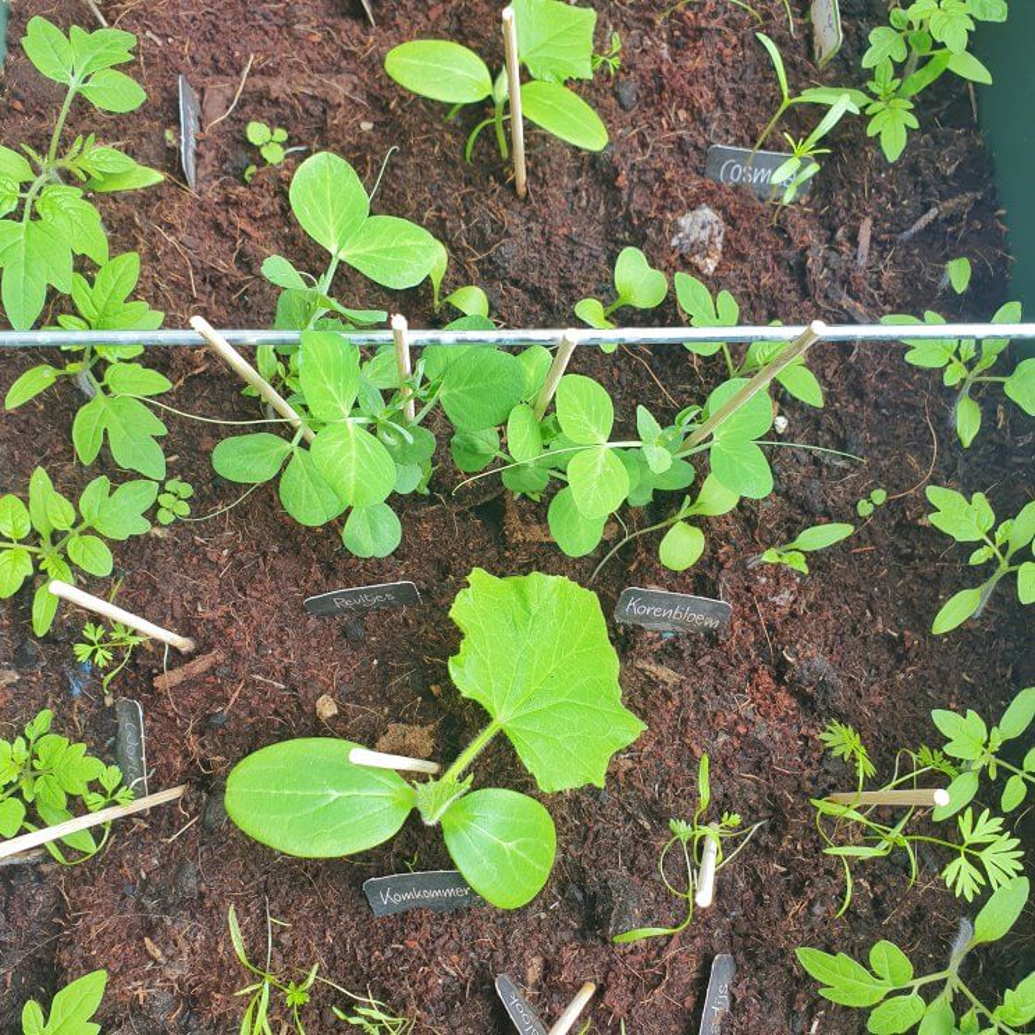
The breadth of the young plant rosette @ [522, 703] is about 98 millimeters.
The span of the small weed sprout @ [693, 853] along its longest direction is 53 millimeters.
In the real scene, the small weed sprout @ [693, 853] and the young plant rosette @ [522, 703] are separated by 68 millimeters, point to point.
